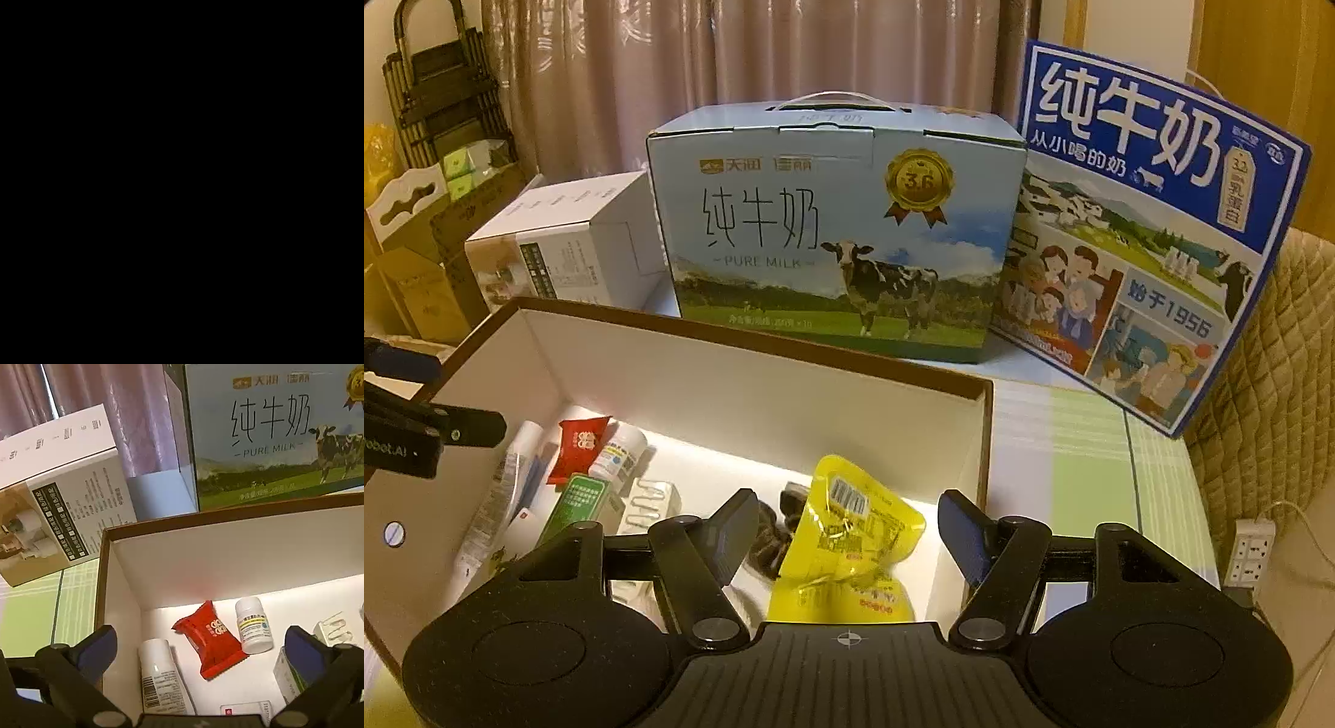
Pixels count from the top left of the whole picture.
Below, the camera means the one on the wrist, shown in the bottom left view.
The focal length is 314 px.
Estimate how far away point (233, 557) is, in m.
0.263
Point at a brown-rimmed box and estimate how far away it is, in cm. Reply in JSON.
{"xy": [251, 561], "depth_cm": 26.9}
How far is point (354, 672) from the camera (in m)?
0.079
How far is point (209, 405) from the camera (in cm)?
26.8
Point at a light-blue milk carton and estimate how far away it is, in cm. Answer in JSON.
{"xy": [285, 427], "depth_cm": 30.7}
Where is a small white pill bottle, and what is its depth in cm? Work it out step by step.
Pixel: (254, 630)
Opposite edges: (246, 597), (260, 654)
Size in pixels = √((260 − 246)² + (654 − 597)²) = 59 px
Actual size ≈ 5.4 cm
Depth = focal length × actual size / size in pixels = 314 × 5.4 / 59 = 28.7 cm
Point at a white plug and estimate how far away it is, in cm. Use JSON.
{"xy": [333, 630], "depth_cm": 23.4}
